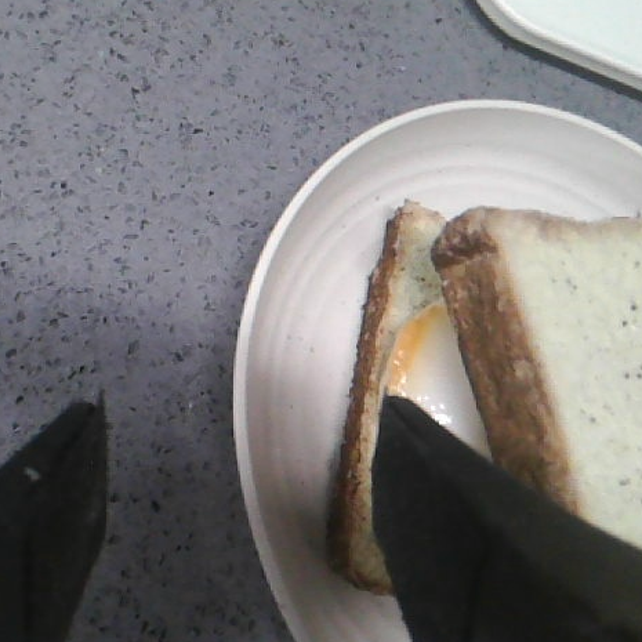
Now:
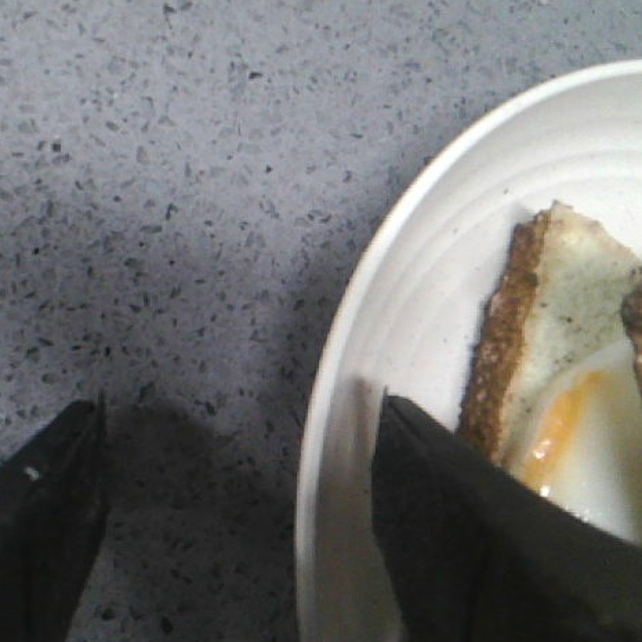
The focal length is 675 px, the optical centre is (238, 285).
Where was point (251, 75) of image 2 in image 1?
[195, 131]
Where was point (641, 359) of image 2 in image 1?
[444, 283]
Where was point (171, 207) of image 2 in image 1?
[144, 221]
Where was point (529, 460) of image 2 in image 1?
[390, 365]
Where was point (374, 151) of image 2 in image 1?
[285, 177]
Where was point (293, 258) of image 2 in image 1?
[232, 253]
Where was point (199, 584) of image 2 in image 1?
[178, 473]
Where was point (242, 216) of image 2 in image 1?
[193, 225]
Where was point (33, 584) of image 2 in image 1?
on the gripper
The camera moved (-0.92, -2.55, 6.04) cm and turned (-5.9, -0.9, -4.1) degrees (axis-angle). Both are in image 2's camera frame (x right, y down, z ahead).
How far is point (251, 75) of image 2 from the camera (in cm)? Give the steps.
Match in image 1: (195, 131)
Lens distortion: small
Without the rotation = (195, 131) rotated by (5.9, 0.9, 4.1) degrees = (218, 54)
Parallax in x = 218 - 251 = -33 px
Pixels from centre = 218 - 238 = -20 px
Depth = (focal length × move right - pixels from centre × move ahead) / parallax = (675 × (-0.92) - (-20) × 6.04) / (-33) = (-621 - (-120.8)) / (-33) = -500.2 / (-33) = 15.2 cm
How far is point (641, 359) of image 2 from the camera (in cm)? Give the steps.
Match in image 1: (444, 283)
Lens distortion: small
Without the rotation = (444, 283) rotated by (5.9, 0.9, 4.1) degrees = (459, 228)
Parallax in x = 459 - 641 = -182 px
Pixels from centre = 459 - 238 = 221 px
Depth = (focal length × move right - pixels from centre × move ahead) / parallax = (675 × (-0.92) - 221 × 6.04) / (-182) = (-621 - 1334.84) / (-182) = -1955.84 / (-182) = 10.7 cm
